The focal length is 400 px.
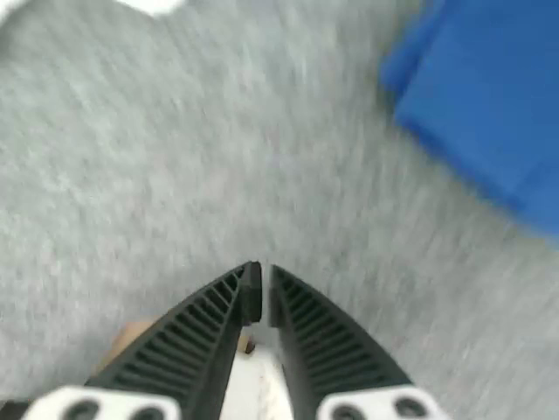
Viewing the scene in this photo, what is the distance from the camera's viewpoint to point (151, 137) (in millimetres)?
201

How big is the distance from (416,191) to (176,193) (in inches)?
4.96

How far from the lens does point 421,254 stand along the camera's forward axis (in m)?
0.220

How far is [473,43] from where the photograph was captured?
0.528ft

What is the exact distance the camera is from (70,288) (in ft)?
0.775

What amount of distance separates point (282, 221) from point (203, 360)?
0.430 ft

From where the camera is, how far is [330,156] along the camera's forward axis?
20.1cm

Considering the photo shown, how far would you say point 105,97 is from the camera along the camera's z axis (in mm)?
194

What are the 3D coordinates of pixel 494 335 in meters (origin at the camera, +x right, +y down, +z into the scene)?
(0.132, 0.077, 0.240)

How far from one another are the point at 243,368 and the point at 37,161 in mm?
162

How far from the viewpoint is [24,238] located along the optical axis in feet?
0.739

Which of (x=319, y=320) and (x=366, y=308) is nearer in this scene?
(x=319, y=320)

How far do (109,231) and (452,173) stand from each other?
0.611 ft

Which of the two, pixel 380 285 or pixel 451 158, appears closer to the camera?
pixel 451 158

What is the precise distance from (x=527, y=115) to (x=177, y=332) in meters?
0.164

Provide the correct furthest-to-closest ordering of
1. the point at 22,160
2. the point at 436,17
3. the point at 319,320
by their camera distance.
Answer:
the point at 22,160 > the point at 436,17 > the point at 319,320

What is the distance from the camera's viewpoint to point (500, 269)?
223 millimetres

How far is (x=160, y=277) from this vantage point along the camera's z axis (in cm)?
23.2

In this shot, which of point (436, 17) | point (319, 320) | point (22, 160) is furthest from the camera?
point (22, 160)

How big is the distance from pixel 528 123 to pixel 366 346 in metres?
0.134

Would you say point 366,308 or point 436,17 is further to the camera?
point 366,308

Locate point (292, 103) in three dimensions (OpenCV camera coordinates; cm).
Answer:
(0.8, -5.0, 19.2)

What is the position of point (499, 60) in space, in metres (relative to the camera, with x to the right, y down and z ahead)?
(0.091, -0.059, 0.162)
